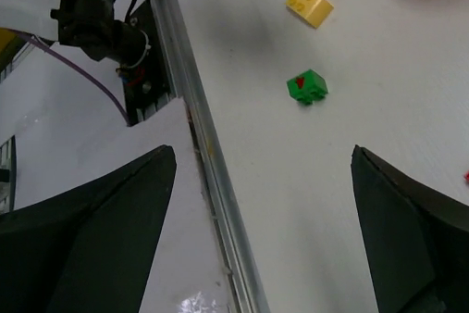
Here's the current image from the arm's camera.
For a grab at the centre of this view, which way would the grab be too far relative to the green brick @ [308, 89], left or right?
Left.
If you crop this photo a little at a time from the bottom edge, which of the green brick @ [308, 89] or the yellow brick @ [303, 2] gets cut off first?
The green brick.
If you crop this photo a little at a time from the top edge, which of the yellow brick @ [303, 2] or the green brick @ [308, 89] gets cut off first?
The yellow brick.
